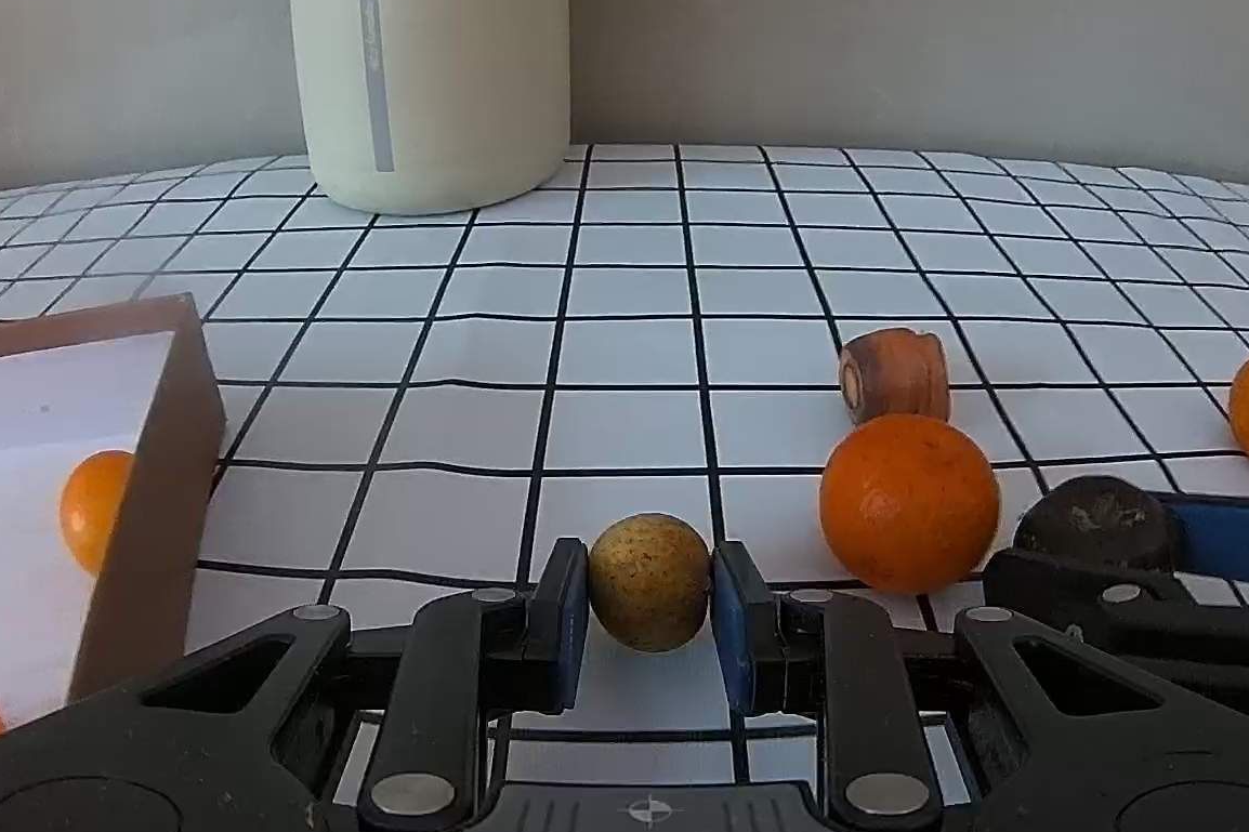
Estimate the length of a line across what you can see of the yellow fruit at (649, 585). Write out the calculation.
True size ~ 2.5 cm
Opposite edges: (648, 654), (652, 513)
Size in the image = sqrt((652 - 648)**2 + (654 - 513)**2) = 141 px
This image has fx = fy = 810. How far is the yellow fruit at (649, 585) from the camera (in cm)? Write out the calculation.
Distance = focal length * true size / size in the image = 810 * 2.5 / 141 = 14.4 cm
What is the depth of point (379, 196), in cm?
34.4
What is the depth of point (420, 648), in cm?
8.6
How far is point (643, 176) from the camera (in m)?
0.398
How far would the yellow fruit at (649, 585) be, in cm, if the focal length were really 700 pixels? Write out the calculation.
Distance = focal length * true size / size in the image = 700 * 2.5 / 141 = 12.4 cm
